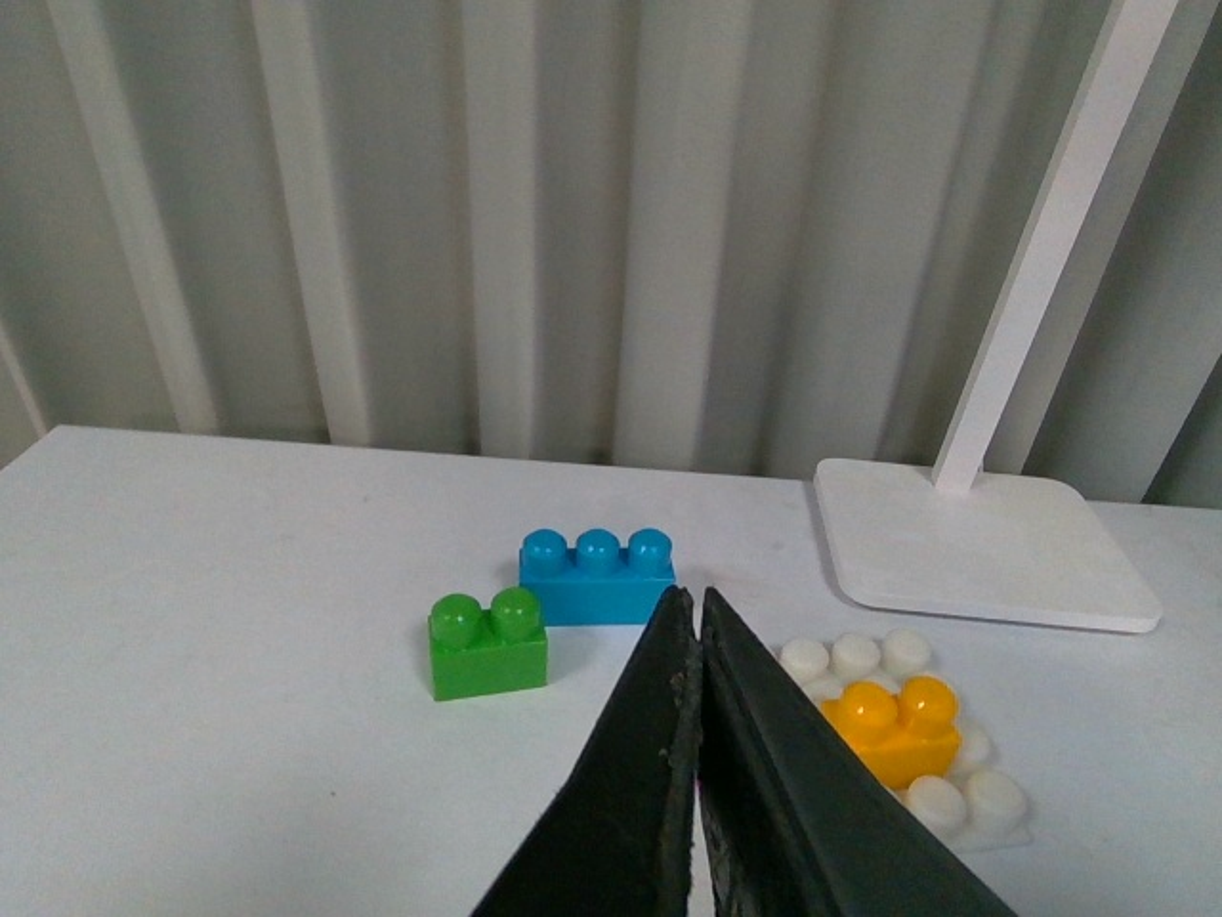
- For the green brick near <489, 650> to reach the location of the blue brick near <596, 581>, what distances along the camera's left/right, up/down and forward/back are needed? Report lengths in cm.
- 6 centimeters right, 3 centimeters up, 5 centimeters forward
- Considering only width, is the green brick near <489, 650> too wide to pass between fingers opened to 10 centimeters? (yes/no)
- No
